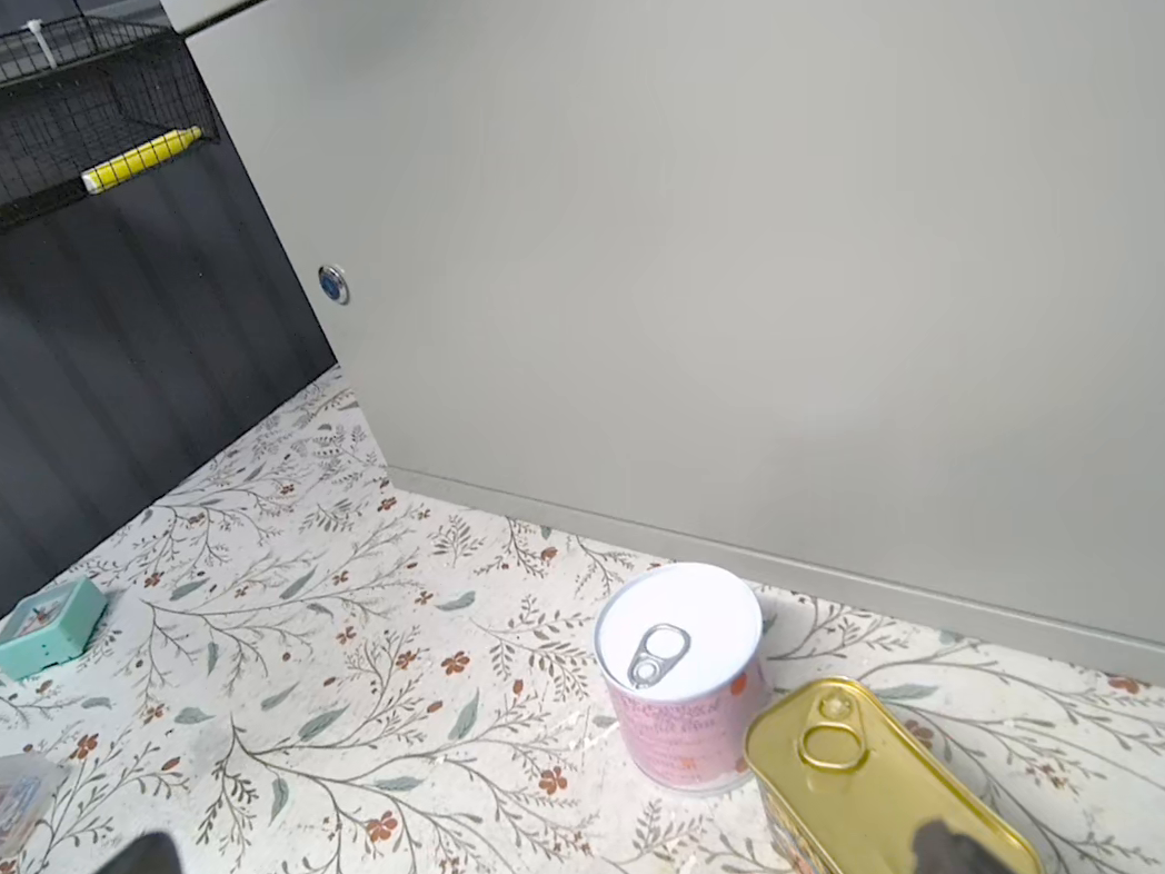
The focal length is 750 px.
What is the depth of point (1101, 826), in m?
0.28
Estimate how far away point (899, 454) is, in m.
0.32
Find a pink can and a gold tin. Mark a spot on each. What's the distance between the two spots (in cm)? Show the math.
Pink can: at (679, 625), depth ≈ 33.0 cm
Gold tin: at (850, 783), depth ≈ 26.6 cm
Difference in the image plane ≈ 6.3 cm
Depth difference = 33.0 − 26.6 = 6.4 cm
Straight-line distance = √(difference in the image plane² + depth difference²) = √(6.3² + 6.4²) = 9.0 cm
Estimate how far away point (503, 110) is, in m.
0.34
